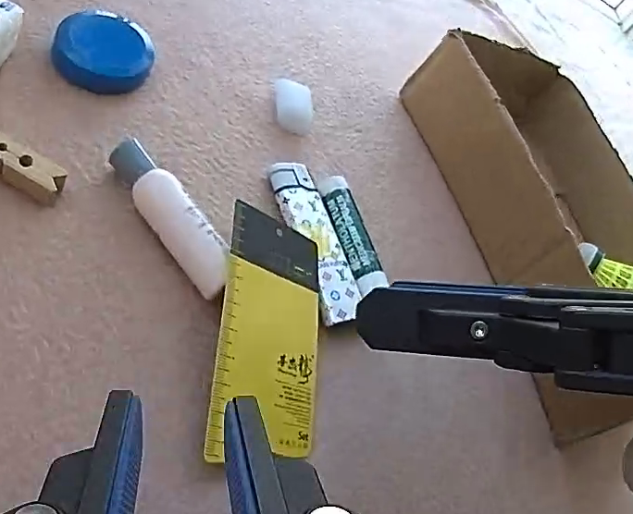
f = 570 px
Along the viewing direction, how far away is pixel (571, 77)? -> ~71.0 centimetres
camera to pixel (547, 168) distance pls -> ~45.4 centimetres
Which is the more faraway one, pixel (105, 72) or pixel (212, 96)? -> Pixel (212, 96)
